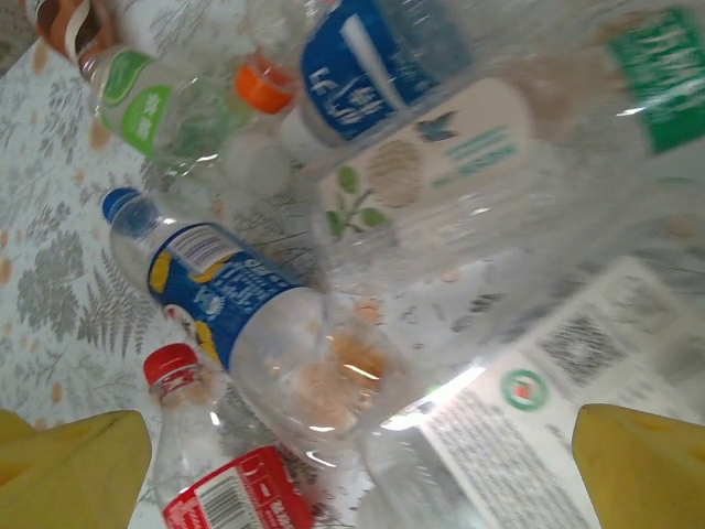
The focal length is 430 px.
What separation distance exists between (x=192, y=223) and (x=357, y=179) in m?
0.121

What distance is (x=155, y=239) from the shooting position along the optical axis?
8.98 inches

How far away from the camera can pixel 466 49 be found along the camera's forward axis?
15.2 cm

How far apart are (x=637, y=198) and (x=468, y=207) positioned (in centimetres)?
7.1

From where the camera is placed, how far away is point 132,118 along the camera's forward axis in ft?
0.811

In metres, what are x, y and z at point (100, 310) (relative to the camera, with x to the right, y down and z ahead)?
(-0.220, 0.040, 0.368)

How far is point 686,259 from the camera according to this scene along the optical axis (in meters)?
0.148

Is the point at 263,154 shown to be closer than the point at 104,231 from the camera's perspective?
Yes

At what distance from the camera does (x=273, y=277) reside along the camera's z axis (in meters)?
0.202

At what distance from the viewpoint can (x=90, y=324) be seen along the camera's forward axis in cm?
37.6

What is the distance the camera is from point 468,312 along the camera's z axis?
0.190m

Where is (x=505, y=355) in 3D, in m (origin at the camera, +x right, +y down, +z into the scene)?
(0.045, 0.028, 0.129)

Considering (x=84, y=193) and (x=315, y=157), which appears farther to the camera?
(x=84, y=193)

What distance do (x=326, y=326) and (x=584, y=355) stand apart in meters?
0.108

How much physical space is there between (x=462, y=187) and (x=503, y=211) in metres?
0.015

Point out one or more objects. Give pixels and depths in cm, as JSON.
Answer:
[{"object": "red-labelled bottle", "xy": [237, 490], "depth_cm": 19.9}]

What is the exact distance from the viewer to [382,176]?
14.9 cm

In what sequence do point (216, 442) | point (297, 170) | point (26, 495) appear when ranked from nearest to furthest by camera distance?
point (26, 495) < point (297, 170) < point (216, 442)
